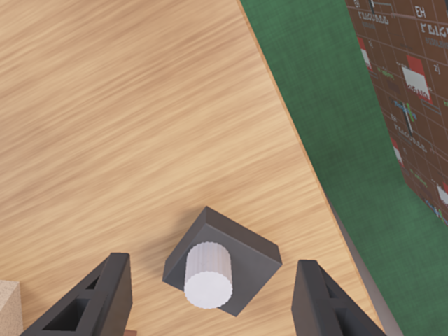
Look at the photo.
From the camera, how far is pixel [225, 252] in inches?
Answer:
10.3
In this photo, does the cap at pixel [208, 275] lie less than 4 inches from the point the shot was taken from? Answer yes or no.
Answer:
No
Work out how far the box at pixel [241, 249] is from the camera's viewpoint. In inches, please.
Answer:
10.5
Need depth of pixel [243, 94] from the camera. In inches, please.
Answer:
9.7
